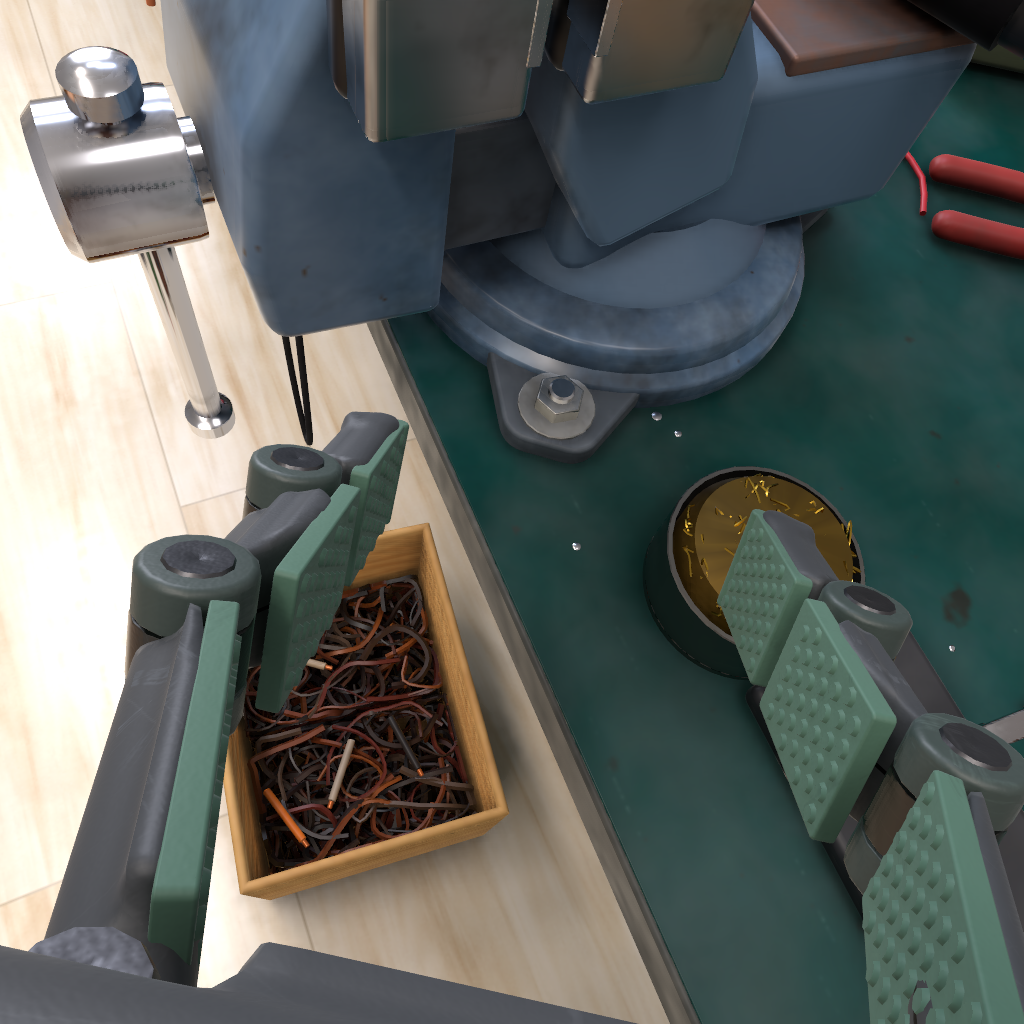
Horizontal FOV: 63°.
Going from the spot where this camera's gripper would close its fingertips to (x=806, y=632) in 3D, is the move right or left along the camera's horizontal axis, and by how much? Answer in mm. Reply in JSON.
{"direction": "right", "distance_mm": 39}

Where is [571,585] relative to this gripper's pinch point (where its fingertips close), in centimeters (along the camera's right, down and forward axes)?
(1.1, 1.9, 13.9)

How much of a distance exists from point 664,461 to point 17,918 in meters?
0.923

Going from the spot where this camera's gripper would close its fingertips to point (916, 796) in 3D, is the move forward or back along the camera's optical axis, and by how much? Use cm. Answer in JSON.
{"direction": "back", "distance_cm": 5.8}

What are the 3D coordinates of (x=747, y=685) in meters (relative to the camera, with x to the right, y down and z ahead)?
(0.085, 0.062, 0.301)

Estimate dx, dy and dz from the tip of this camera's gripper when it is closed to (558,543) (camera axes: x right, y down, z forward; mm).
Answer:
(6, 4, 145)

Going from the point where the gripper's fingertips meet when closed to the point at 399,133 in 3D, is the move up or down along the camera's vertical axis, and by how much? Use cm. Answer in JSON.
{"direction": "up", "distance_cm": 9.6}

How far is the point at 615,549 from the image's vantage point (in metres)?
0.317

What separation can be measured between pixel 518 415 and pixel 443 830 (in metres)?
0.570

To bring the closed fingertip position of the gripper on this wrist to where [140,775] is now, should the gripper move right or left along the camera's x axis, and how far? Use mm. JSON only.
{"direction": "left", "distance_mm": 48}

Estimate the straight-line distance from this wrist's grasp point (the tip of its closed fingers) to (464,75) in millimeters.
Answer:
110

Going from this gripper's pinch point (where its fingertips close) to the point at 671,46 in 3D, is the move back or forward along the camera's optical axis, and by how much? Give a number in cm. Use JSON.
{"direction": "forward", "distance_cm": 3.5}

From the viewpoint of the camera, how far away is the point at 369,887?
0.950m

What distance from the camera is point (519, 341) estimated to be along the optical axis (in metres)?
0.332

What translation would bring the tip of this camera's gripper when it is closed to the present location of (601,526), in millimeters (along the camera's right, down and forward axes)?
(23, -2, 151)

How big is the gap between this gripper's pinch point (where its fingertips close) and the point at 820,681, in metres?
0.056

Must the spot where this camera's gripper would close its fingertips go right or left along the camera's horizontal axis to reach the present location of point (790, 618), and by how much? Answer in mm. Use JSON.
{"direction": "right", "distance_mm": 41}

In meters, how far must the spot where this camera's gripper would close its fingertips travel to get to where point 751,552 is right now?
0.040

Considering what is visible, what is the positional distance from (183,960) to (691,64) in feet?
0.724

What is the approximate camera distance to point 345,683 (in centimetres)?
96.5
